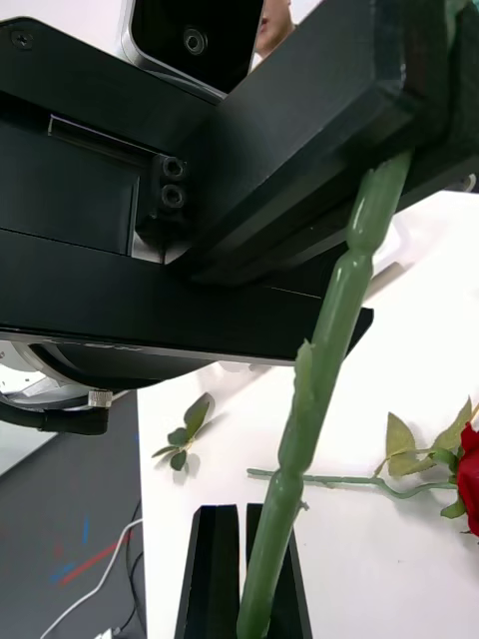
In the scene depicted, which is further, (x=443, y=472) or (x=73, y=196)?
(x=443, y=472)

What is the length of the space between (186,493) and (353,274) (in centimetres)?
52.2

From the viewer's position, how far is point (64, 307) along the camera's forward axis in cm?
7.8

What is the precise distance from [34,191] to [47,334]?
0.100ft

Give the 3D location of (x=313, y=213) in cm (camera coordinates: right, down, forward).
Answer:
(1.5, -2.0, 7.3)

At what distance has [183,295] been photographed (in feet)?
0.295

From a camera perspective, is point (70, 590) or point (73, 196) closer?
point (73, 196)

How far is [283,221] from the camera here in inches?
2.96

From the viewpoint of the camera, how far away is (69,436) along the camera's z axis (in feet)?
8.497

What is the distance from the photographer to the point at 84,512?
1878 millimetres

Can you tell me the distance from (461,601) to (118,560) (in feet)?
5.147

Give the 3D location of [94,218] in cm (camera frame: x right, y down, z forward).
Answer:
(-3.1, -2.2, 8.6)

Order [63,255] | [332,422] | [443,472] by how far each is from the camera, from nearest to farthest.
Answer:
[63,255]
[443,472]
[332,422]

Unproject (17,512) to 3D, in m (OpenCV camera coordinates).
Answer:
(-1.247, 1.103, 2.230)

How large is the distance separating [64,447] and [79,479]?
0.456 meters

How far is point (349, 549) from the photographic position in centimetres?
35.3

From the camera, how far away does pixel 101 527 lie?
1725mm

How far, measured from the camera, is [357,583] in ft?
1.078

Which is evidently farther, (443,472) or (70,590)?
(70,590)

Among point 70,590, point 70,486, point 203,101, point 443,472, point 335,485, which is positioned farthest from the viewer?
point 70,486

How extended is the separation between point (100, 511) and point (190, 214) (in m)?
2.052

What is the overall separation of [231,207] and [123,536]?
6.050ft

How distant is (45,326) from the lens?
0.075 metres
